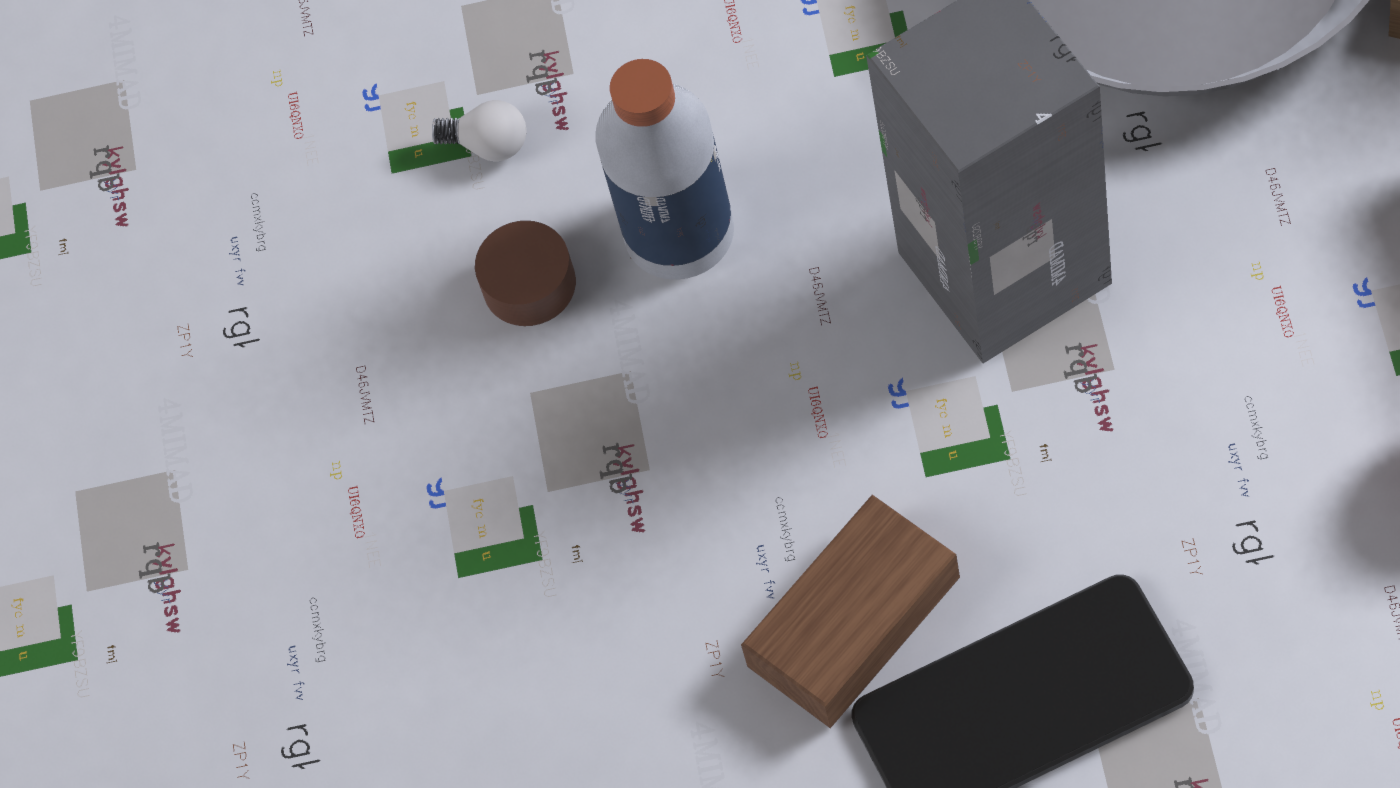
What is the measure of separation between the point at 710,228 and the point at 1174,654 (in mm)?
317

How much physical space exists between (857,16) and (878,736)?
0.404 m

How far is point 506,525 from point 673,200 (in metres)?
0.181

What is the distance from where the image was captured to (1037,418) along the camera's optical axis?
1.936m

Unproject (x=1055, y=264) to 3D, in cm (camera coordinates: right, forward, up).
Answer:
(17.2, 191.0, 6.3)

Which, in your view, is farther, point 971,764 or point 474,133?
point 474,133

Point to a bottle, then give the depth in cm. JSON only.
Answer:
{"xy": [663, 173], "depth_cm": 190.3}

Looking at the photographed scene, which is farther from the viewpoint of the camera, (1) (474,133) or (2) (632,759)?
(1) (474,133)

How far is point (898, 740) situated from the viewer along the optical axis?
186.1 centimetres

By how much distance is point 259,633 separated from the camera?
1936mm

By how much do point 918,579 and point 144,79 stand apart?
1.702ft

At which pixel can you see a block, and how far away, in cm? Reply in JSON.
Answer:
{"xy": [851, 610], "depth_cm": 186.9}

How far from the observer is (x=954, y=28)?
5.950 feet

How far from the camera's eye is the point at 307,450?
197.7 centimetres

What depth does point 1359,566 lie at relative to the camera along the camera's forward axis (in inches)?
74.03

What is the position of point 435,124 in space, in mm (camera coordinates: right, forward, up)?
(-136, 2029, 139)

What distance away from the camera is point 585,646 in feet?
6.270

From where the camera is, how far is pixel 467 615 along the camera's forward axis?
6.319ft
